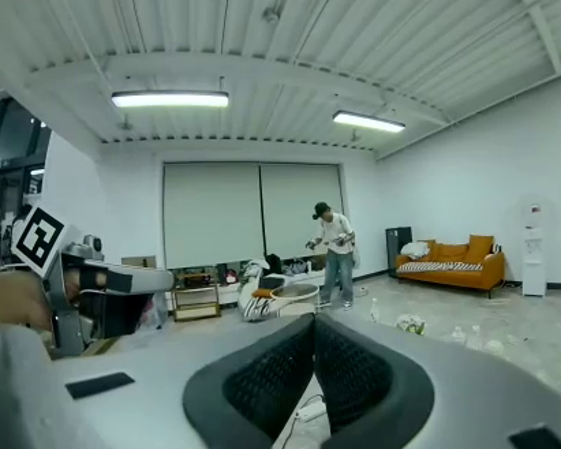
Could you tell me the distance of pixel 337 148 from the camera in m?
4.099

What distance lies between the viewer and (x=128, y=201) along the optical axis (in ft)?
10.244

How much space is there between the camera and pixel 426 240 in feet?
10.528

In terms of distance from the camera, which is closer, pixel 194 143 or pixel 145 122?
pixel 145 122

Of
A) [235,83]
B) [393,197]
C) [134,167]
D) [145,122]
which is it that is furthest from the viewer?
[393,197]

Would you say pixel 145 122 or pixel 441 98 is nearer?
pixel 441 98

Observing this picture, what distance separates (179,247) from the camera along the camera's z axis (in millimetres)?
3431

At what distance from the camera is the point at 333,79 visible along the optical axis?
75.64 inches

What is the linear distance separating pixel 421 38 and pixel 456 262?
117.53 inches

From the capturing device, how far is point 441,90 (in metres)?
1.947

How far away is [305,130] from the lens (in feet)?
10.955

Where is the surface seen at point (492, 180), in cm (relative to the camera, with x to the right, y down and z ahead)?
(302.0, -62.2, 199.9)

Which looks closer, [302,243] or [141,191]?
[141,191]

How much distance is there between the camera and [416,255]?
123.23 inches

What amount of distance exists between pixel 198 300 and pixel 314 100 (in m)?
3.442

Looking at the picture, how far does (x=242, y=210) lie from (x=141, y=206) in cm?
170.8

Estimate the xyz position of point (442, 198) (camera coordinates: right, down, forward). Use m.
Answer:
(2.800, -0.441, 2.887)

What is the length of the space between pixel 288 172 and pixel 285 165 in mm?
148

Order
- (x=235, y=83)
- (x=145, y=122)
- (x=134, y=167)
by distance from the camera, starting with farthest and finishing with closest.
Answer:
(x=134, y=167), (x=145, y=122), (x=235, y=83)

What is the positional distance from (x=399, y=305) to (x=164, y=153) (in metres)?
4.370

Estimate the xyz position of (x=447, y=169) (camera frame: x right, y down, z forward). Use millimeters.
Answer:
(2805, -934, 2740)

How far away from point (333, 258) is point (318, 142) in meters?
2.343

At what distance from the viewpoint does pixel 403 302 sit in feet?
8.131
